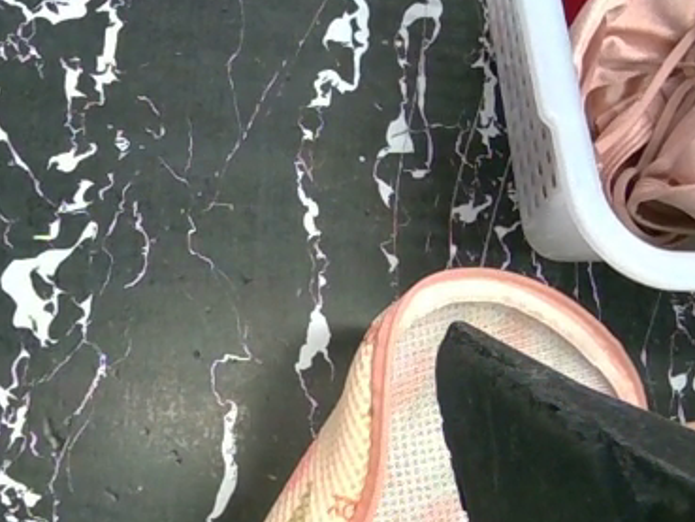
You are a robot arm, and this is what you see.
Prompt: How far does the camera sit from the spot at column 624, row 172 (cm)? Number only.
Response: 35.4

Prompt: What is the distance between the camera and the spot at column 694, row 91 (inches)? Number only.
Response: 14.6

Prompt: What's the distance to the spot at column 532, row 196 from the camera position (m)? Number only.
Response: 0.372

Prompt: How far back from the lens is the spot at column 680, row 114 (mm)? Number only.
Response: 367

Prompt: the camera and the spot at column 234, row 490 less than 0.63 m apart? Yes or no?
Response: yes

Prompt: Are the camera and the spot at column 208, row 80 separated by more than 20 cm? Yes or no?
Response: yes

